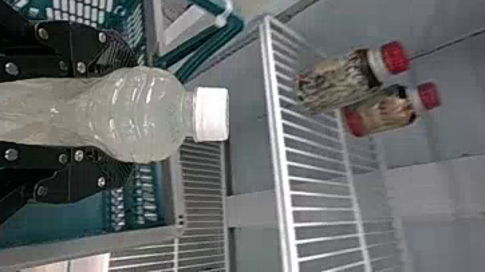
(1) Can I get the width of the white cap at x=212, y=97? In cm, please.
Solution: roughly 1.8 cm
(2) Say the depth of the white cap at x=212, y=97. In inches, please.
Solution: roughly 6.1 in
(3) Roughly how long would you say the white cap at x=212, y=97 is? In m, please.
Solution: roughly 0.027 m
